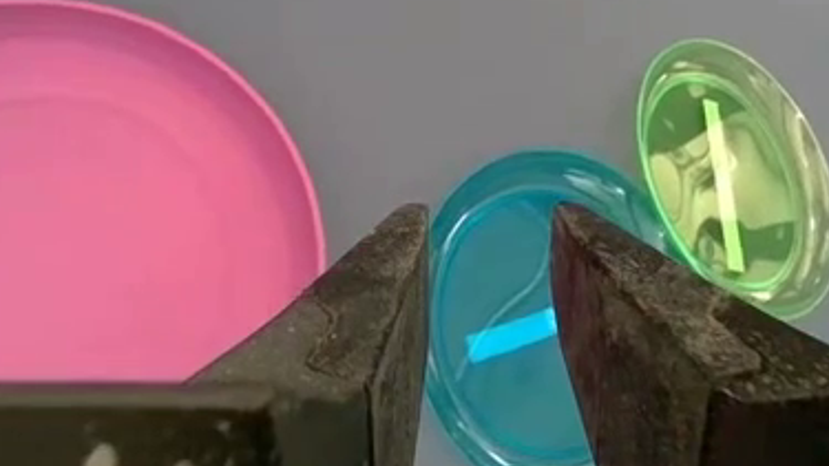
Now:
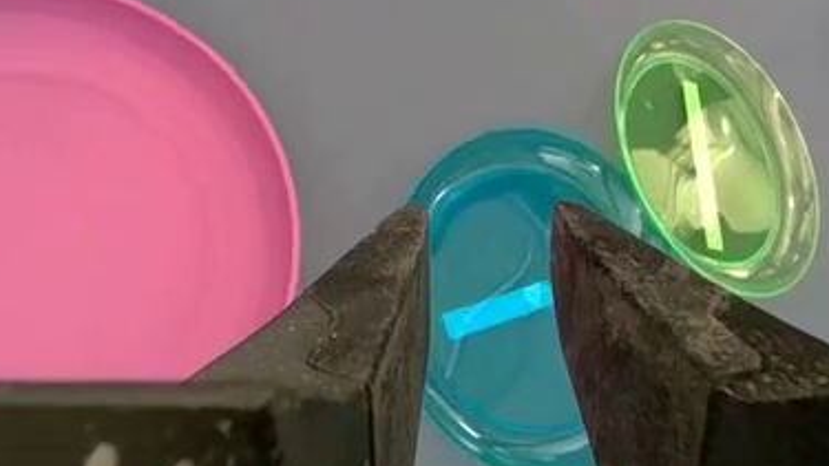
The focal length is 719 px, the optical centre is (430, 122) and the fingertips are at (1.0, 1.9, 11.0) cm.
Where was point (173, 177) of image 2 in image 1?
[198, 197]
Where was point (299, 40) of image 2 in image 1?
[320, 60]
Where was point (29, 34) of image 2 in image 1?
[54, 57]
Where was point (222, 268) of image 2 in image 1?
[247, 288]
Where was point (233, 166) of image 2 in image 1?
[257, 186]
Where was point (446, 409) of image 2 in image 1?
[474, 439]
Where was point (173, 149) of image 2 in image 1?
[197, 168]
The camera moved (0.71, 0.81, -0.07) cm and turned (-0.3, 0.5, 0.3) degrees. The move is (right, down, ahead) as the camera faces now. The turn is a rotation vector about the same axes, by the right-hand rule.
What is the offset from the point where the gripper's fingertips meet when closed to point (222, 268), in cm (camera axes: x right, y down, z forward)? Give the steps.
Match in image 1: (247, 288)
Lens distortion: small
Corrected for the turn = (247, 288) rotated by (0.3, -0.5, -0.3) degrees = (241, 285)
Disparity in x = 241 - 222 = 19 px
Pixels from centre = 241 - 430 = -189 px
Depth = (focal length * move right - pixels from centre * move ahead) / disparity = (719 * 0.71 - (-189) * (-0.07)) / 19 = (510.49 - 13.23) / 19 = 497.26 / 19 = 26.2 cm
Right of the camera = (x - centre x) * depth / focal length = (222 - 430) * 26.2 / 719 = -7.6 cm
Down from the camera = (y - centre y) * depth / focal length = (268 - 122) * 26.2 / 719 = 5.3 cm
From the fingertips = (right, down, depth) - fingertips = (-7.6, 5.3, 26.2) - (1.0, 1.9, 11.0) = (-8.6, 3.4, 15.2) cm
If I closed now, would that point be between the fingertips? no
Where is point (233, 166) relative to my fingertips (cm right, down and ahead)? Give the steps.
Match in image 1: (257, 186)
Lens distortion: small
Corrected for the turn = (257, 186) rotated by (0.3, -0.5, -0.3) degrees = (251, 183)
Disparity in x = 251 - 233 = 18 px
Pixels from centre = 251 - 430 = -179 px
Depth = (focal length * move right - pixels from centre * move ahead) / disparity = (719 * 0.71 - (-179) * (-0.07)) / 18 = (510.49 - 12.53) / 18 = 497.96 / 18 = 27.7 cm
Right of the camera = (x - centre x) * depth / focal length = (233 - 430) * 27.7 / 719 = -7.6 cm
Down from the camera = (y - centre y) * depth / focal length = (166 - 122) * 27.7 / 719 = 1.7 cm
From the fingertips = (right, down, depth) - fingertips = (-7.6, 1.7, 27.7) - (1.0, 1.9, 11.0) = (-8.6, -0.2, 16.7) cm
If I closed now, would that point be between the fingertips? no
